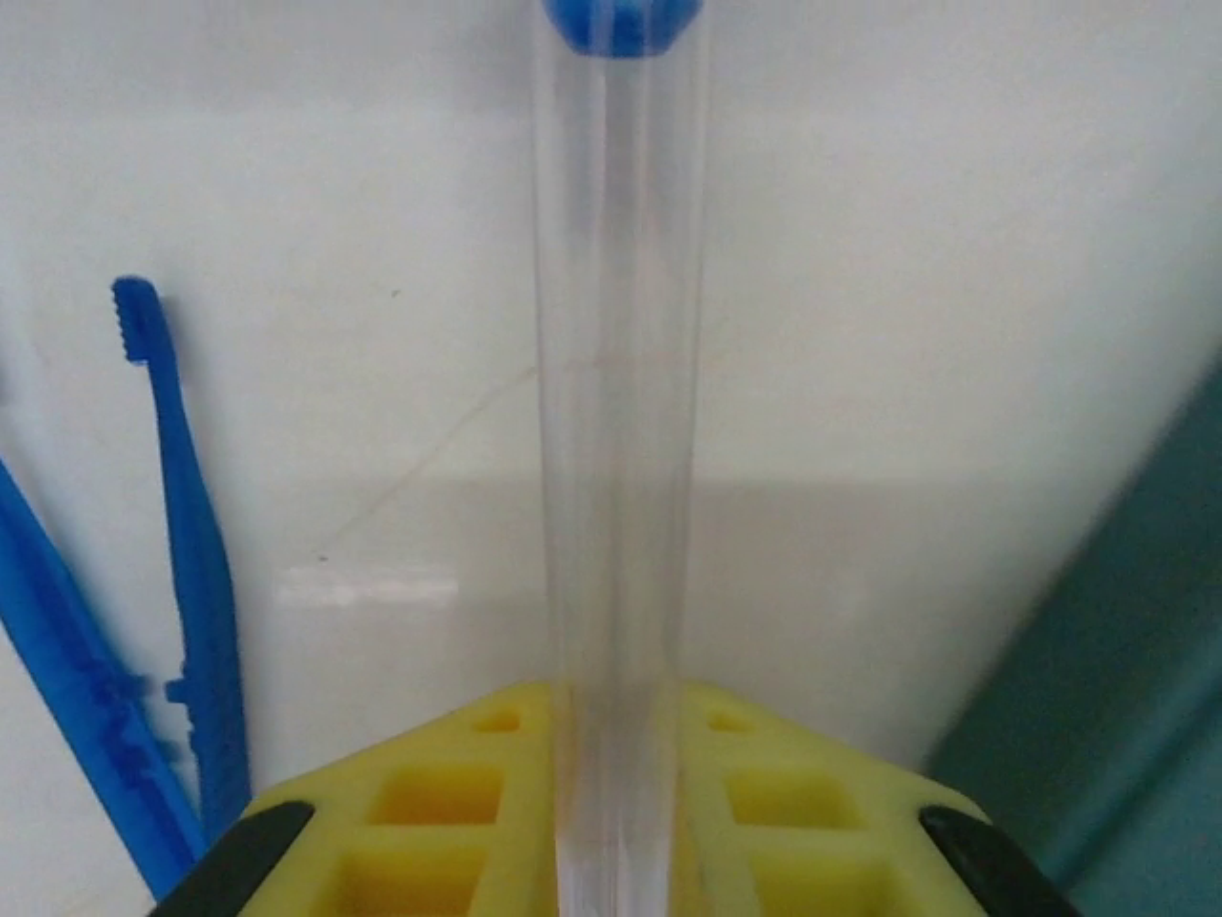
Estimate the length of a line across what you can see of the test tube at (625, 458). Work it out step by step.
Physical size ≈ 1.7 cm
Opposite edges: (545, 458), (690, 458)
Size in pixels = 690 - 545 = 145 px
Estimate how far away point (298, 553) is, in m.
0.095
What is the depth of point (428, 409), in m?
0.090
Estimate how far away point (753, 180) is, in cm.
8.1
